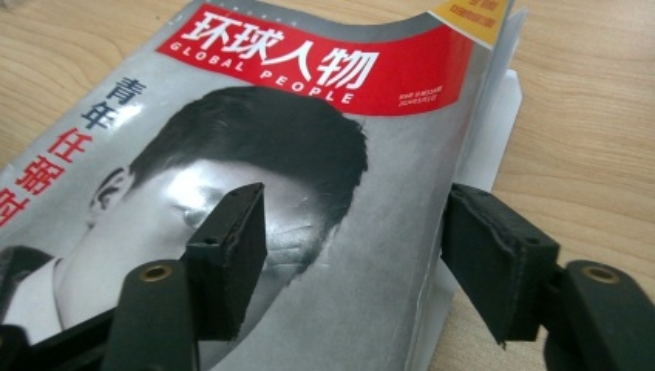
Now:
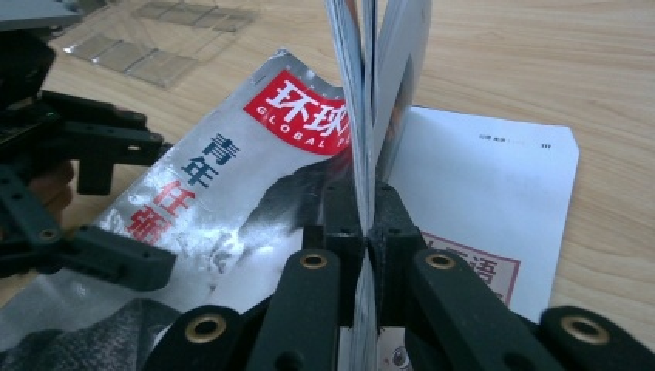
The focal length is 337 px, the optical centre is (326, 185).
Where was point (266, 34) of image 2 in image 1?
out of view
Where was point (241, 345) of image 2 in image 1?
on the gripper
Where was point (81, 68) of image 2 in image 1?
out of view
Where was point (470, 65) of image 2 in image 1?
out of view
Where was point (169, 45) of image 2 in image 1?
out of view
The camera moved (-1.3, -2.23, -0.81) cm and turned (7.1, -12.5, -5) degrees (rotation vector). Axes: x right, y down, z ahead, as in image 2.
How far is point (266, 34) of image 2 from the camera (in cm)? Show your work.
In image 1: out of view, so can't triangulate
Estimated depth ≈ 34.3 cm
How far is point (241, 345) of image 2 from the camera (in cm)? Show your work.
In image 1: it moves with the camera, so can't triangulate
Estimated depth ≈ 5.5 cm
